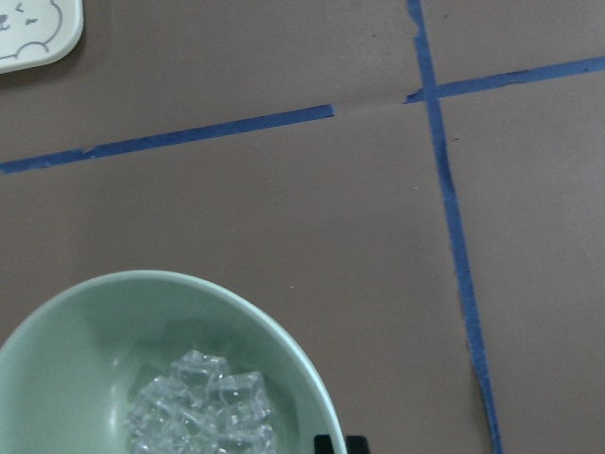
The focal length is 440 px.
Question: Assess if the spot at 60,303 is at a larger distance from the camera than the spot at 325,351.
Answer: no

Question: depth of the spot at 358,199
Answer: approximately 317mm

Question: Give me the range from the camera to the spot at 341,228.
Answer: approximately 315mm

